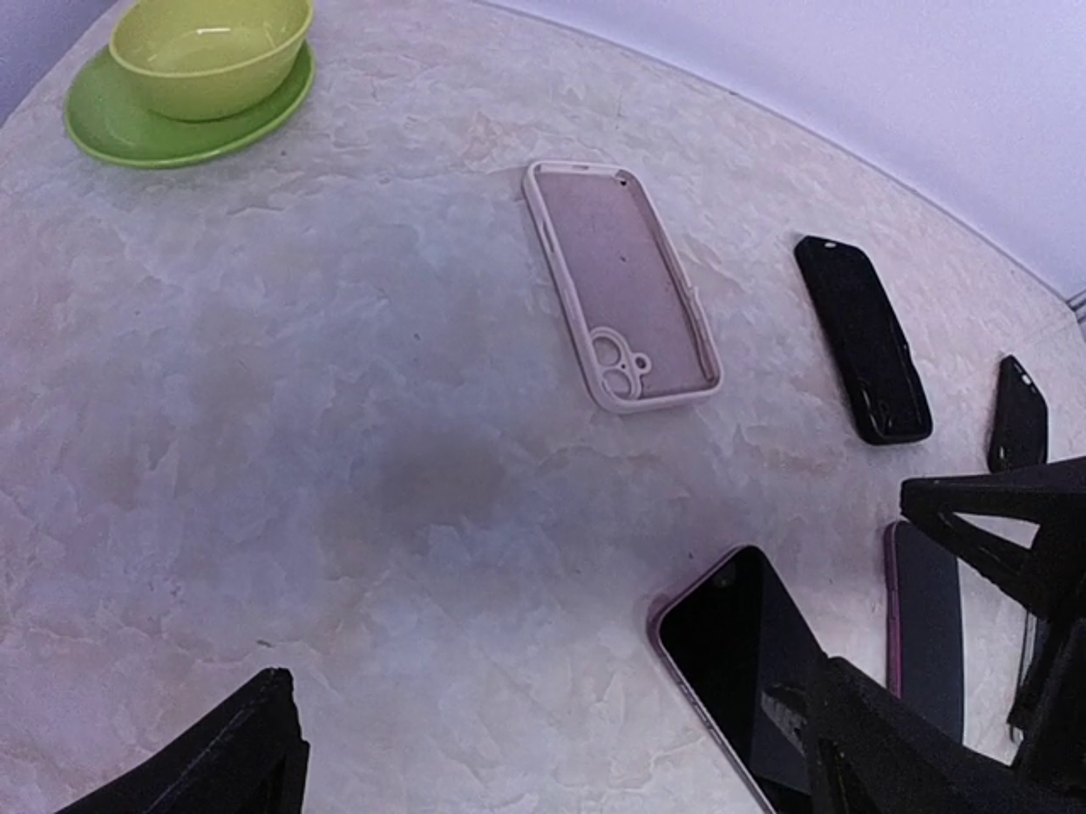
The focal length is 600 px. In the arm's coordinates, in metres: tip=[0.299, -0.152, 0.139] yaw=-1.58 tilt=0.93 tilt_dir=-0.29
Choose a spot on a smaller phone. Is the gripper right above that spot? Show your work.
Smaller phone: pixel (925, 670)
Where the gripper would land: (432, 682)
Offset right in the picture ≈ 0.272 m
Offset up in the picture ≈ -0.022 m
Picture right, in the arm's axes = (cos(yaw), sin(yaw)) = (cos(-1.58), sin(-1.58)) = (-0.009, -1.000)
Picture up, in the arm's axes = (-sin(yaw), cos(yaw)) = (1.000, -0.009)
Move = offset right · picture right + offset up · picture up = 0.272 · (-0.009, -1.000) + (-0.022) · (1.000, -0.009) = (-0.024, -0.272) m
Goal = tip + move = (0.299, -0.152) + (-0.024, -0.272) = (0.275, -0.424) m
Distance to move = √((-0.024)² + (-0.272)²) = 0.273 m
Lined up (within 0.02 m)? 0.273 ≥ 0.02, so no
